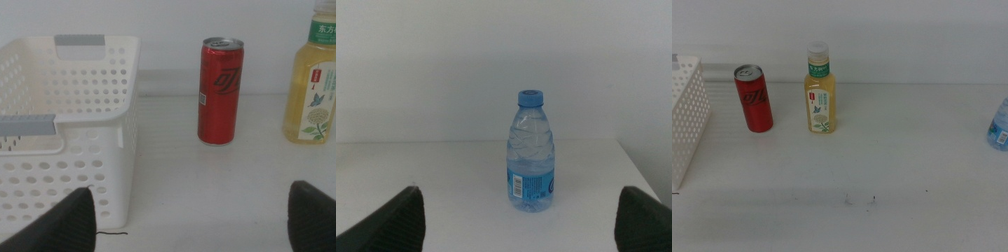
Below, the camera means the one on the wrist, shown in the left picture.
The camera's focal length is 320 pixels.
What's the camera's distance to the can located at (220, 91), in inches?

~16.2 in

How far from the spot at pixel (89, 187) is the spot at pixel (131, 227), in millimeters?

~72 mm

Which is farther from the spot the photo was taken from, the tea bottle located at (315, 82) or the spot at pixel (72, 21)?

The spot at pixel (72, 21)

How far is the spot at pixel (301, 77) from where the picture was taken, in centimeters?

~41.9 cm

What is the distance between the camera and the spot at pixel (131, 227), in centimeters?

~33.3 cm

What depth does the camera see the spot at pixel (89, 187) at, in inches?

~11.5 in

